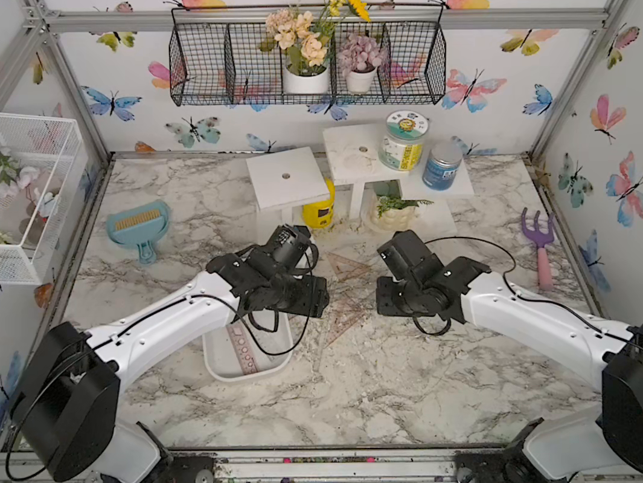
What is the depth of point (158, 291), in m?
0.980
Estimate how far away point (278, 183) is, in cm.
96.8
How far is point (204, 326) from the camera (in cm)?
54.9
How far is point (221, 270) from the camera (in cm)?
59.8
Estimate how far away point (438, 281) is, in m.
0.620
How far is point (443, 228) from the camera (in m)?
1.065
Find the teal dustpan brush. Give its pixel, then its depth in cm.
(131, 228), 107.3 cm
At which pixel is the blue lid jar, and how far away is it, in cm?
(439, 170), 90.4 cm
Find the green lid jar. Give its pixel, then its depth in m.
(402, 146), 0.841 m
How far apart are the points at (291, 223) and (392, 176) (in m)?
0.288
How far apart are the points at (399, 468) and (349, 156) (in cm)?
56.4
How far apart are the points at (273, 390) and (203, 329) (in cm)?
36.8
